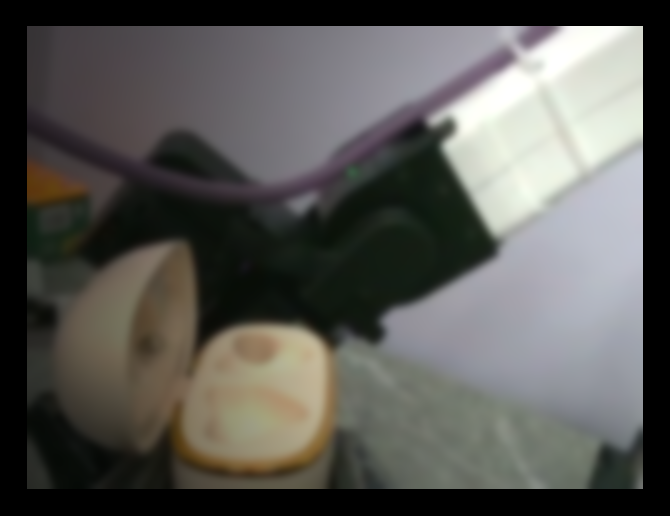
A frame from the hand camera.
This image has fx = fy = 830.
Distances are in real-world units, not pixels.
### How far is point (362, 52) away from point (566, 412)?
387 millimeters

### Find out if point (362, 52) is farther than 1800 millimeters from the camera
no

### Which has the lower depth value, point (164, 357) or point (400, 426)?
point (164, 357)

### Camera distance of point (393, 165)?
322 millimeters

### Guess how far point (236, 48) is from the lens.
826 millimeters

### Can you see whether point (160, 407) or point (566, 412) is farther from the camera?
point (566, 412)

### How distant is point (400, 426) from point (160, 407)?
574 millimeters

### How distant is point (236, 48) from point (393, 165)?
544 millimeters

